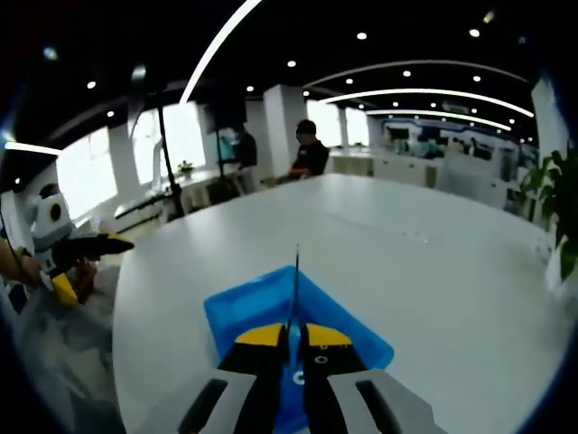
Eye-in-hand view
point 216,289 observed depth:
297 mm.
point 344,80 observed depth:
3391 mm.
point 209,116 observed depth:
1579 mm.
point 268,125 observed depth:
3926 mm.
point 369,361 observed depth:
139 mm.
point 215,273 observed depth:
341 mm.
